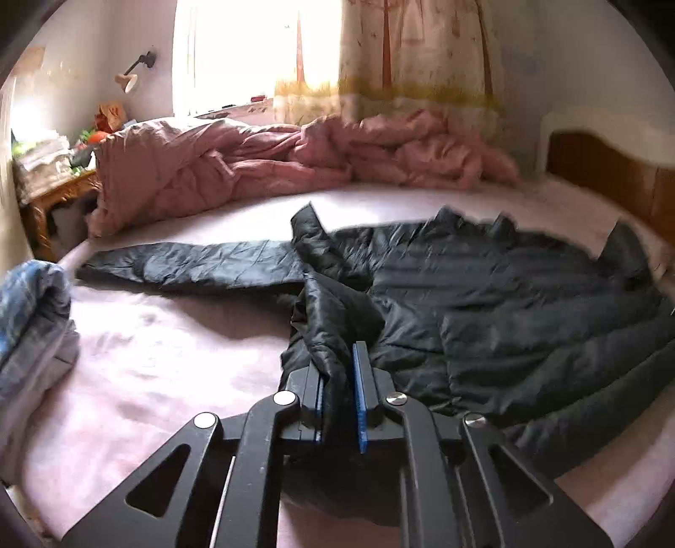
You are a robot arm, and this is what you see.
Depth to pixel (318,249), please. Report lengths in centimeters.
28.1 cm
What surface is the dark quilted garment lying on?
It is lying on a bed covered with a pale pink sheet.
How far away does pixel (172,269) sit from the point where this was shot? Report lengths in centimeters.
30.8 cm
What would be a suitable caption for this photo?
A gripper takes hold of a black puffer jacket spread out in a bedroom.
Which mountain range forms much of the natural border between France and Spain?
The Pyrenees form much of the border between France and Spain.
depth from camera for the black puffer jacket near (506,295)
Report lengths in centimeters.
24.8 cm
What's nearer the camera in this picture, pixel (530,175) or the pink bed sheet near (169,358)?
the pink bed sheet near (169,358)
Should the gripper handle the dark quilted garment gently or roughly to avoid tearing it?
Gently
